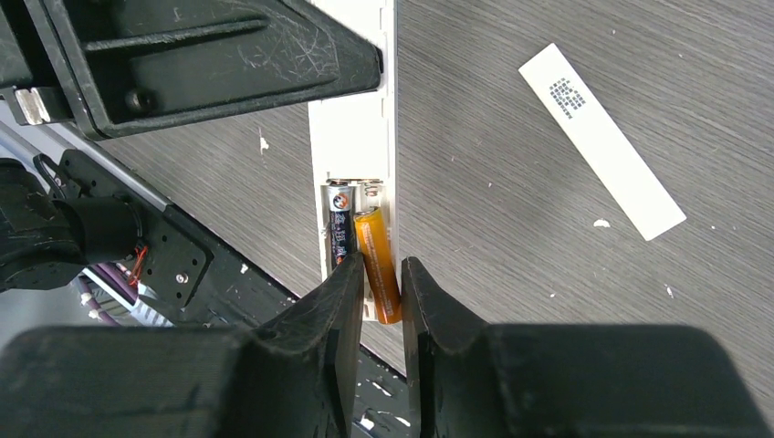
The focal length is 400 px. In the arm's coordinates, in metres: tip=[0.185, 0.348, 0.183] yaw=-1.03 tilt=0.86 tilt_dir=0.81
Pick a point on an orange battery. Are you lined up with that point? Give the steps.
Orange battery: at (375, 259)
Going straight down, the gripper lands at: (381, 264)
Error right in the picture ≈ 0.001 m
Error up in the picture ≈ 0.004 m
Picture right, in the arm's axes = (cos(yaw), sin(yaw)) = (cos(-1.03), sin(-1.03)) = (0.515, -0.857)
Picture up, in the arm's axes = (-sin(yaw), cos(yaw)) = (0.857, 0.515)
Move = error right × picture right + error up × picture up = 0.001 × (0.515, -0.857) + 0.004 × (0.857, 0.515) = (0.004, 0.001) m
Target = tip + move = (0.185, 0.348) + (0.004, 0.001) = (0.189, 0.349) m
Length of the move = √(0.004² + 0.001²) = 0.004 m
Lined up (within 0.02 m)? 0.004 < 0.02, so yes
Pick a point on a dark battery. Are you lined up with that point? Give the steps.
Dark battery: at (339, 229)
Going straight down, the gripper lands at: (381, 264)
Error right in the picture ≈ -0.011 m
Error up in the picture ≈ 0.014 m
Picture right, in the arm's axes = (cos(yaw), sin(yaw)) = (cos(-1.03), sin(-1.03)) = (0.515, -0.857)
Picture up, in the arm's axes = (-sin(yaw), cos(yaw)) = (0.857, 0.515)
Move = error right × picture right + error up × picture up = -0.011 × (0.515, -0.857) + 0.014 × (0.857, 0.515) = (0.006, 0.017) m
Target = tip + move = (0.185, 0.348) + (0.006, 0.017) = (0.191, 0.365) m
Length of the move = √(0.006² + 0.017²) = 0.018 m
Lined up (within 0.02 m)? 0.018 < 0.02, so yes
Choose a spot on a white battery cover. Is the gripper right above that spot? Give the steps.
White battery cover: at (602, 140)
Going straight down, the gripper lands at: (381, 264)
Error right in the picture ≈ 0.107 m
Error up in the picture ≈ 0.066 m
Picture right, in the arm's axes = (cos(yaw), sin(yaw)) = (cos(-1.03), sin(-1.03)) = (0.515, -0.857)
Picture up, in the arm's axes = (-sin(yaw), cos(yaw)) = (0.857, 0.515)
Move = error right × picture right + error up × picture up = 0.107 × (0.515, -0.857) + 0.066 × (0.857, 0.515) = (0.112, -0.058) m
Target = tip + move = (0.185, 0.348) + (0.112, -0.058) = (0.297, 0.290) m
Length of the move = √(0.112² + (-0.058)²) = 0.126 m
Lined up (within 0.02 m)? 0.126 ≥ 0.02, so no
